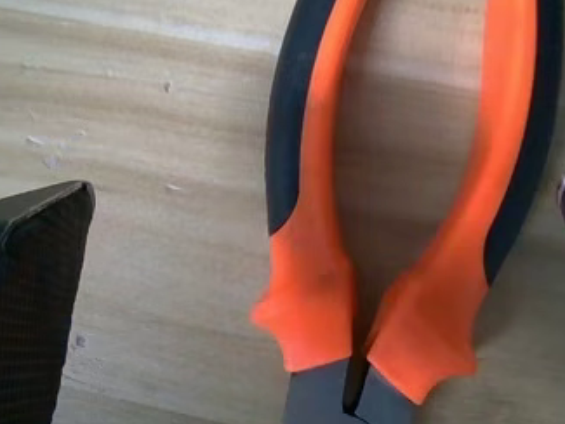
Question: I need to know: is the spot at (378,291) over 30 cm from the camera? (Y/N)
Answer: N.

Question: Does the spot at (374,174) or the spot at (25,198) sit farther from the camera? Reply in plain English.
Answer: Depth comparison of the spot at (374,174) and the spot at (25,198): the farther is the spot at (374,174).

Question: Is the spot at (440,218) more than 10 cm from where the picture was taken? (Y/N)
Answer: Y.

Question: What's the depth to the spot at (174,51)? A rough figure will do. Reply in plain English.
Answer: The camera sees the spot at (174,51) at a depth of 15 cm.

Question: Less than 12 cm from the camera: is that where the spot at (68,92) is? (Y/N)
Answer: N.

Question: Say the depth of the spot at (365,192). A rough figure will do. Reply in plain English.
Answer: Looking through the camera, the spot at (365,192) is about 15 cm away.

